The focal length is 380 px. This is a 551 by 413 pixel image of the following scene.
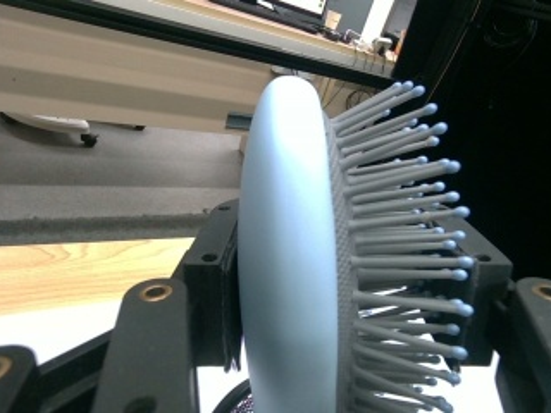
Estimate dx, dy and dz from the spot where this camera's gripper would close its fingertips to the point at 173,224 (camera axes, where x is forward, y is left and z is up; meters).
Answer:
(1.305, 0.396, -0.060)

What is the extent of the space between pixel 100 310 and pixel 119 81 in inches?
42.57

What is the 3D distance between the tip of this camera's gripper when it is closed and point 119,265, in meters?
0.28

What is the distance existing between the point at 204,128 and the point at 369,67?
68.9cm

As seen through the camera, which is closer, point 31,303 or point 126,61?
point 31,303

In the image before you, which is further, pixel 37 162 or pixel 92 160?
pixel 92 160

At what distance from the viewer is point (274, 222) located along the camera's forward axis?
0.235 ft

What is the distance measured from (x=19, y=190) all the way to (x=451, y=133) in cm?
155.6

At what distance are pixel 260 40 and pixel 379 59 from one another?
51.2cm

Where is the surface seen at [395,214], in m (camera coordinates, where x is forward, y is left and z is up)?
(0.090, -0.029, -0.002)

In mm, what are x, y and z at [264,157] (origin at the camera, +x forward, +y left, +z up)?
(75, 2, 10)

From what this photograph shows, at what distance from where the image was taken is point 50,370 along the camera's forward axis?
2.59 inches

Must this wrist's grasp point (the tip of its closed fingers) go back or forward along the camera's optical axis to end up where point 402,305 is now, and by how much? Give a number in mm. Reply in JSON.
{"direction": "back", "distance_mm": 32}

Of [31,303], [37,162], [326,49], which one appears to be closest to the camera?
[31,303]

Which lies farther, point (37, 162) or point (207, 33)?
point (37, 162)

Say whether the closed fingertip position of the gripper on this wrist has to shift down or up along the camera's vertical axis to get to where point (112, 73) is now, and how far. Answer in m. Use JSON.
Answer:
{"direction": "up", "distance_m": 0.416}

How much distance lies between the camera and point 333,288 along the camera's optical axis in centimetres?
7.1

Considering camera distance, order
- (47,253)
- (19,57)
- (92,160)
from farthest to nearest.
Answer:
(92,160), (19,57), (47,253)

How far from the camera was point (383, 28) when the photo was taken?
15.363 ft

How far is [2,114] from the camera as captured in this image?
165.6 centimetres

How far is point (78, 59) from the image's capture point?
43.31 inches

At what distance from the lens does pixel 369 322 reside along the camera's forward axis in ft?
0.27

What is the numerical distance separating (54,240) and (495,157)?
1.49 metres

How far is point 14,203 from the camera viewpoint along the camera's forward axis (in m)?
1.27

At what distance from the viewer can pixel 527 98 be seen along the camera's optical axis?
3.808ft

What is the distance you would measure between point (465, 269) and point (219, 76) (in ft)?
4.32

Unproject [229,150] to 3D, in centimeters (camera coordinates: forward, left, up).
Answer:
(207.9, 24.9, 30.9)
